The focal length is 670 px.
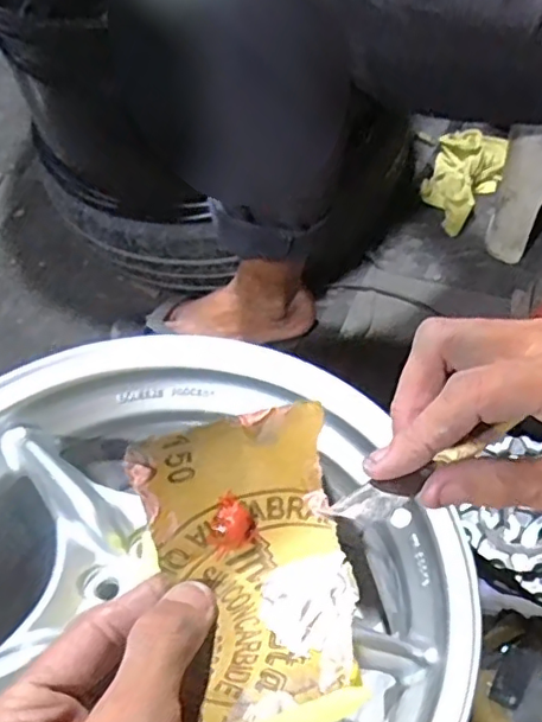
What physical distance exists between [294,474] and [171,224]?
2.367ft

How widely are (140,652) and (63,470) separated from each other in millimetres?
311

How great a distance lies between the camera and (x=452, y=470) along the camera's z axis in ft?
0.825

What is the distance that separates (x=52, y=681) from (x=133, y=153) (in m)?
0.771

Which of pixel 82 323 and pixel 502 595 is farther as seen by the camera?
pixel 82 323

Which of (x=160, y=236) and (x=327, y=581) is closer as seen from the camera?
(x=327, y=581)

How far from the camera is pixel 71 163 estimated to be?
38.31 inches

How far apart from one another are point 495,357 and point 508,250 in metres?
0.769

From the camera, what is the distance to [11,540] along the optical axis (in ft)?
2.001

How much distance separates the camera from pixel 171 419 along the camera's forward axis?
0.557 m

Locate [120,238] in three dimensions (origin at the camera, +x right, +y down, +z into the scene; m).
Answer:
(-0.187, -0.146, 0.975)

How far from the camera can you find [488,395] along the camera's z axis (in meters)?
0.238

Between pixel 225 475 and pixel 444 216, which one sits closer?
pixel 225 475

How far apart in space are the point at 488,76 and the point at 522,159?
0.231 meters

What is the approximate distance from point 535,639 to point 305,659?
1.741 feet

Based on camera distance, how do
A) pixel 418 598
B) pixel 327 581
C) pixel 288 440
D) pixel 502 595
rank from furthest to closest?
pixel 502 595 > pixel 418 598 > pixel 288 440 > pixel 327 581

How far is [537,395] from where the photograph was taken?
238mm

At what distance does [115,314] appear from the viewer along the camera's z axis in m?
1.012

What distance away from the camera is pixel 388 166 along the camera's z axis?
98.9 centimetres

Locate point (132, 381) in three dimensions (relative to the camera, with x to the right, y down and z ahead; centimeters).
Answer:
(-10.3, 2.1, 54.6)

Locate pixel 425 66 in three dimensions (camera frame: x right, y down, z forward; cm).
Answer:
(14.1, -25.1, 64.0)

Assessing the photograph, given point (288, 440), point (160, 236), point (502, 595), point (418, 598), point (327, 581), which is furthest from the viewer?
point (160, 236)

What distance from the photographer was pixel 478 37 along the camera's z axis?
621 millimetres
